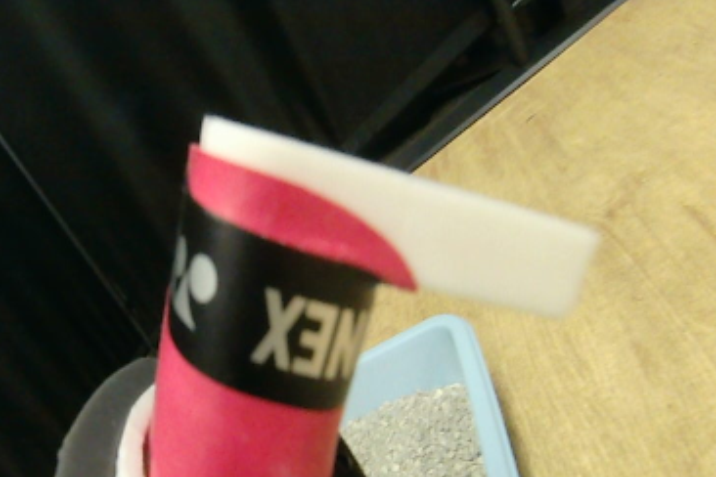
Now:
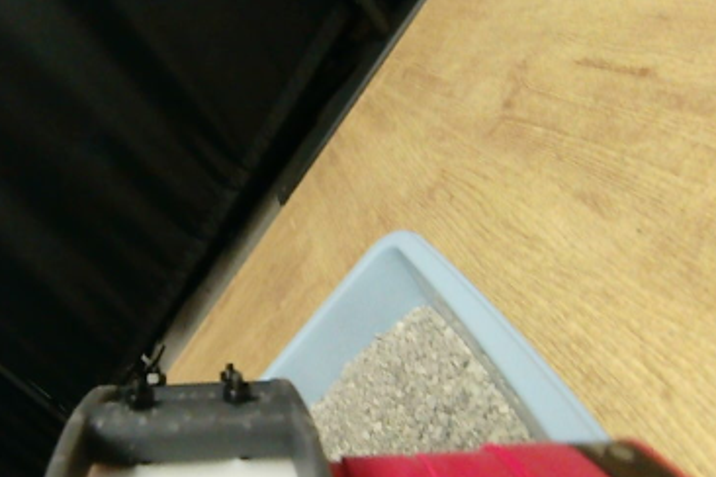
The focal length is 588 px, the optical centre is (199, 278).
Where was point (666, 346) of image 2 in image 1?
out of view
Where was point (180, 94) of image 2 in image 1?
[299, 60]
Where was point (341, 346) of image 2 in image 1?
[384, 391]
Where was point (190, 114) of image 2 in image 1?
[303, 82]
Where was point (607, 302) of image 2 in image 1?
[619, 456]
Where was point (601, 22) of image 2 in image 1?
out of view
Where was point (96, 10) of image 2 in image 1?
out of view
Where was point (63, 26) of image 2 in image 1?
out of view
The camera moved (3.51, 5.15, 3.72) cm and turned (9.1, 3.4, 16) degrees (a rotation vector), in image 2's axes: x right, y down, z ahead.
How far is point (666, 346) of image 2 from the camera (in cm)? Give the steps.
Same point in image 1: out of view, so can't triangulate
Estimated depth ~ 16.5 cm
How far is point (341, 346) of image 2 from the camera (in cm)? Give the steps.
Same point in image 1: (384, 391)
Lens distortion: small
With the camera's turn undone = (384, 391) rotated by (-9.1, -3.4, -16) degrees = (390, 435)
Parallax in y = 435 - 346 = 89 px
Pixels from centre = 435 - 278 = 157 px
Depth = (focal length * move down - pixels from centre * move ahead) / parallax = (588 * 5.15 - 157 * 3.72) / 89 = (3028.2 - 584.04) / 89 = 2444.16 / 89 = 27.5 cm
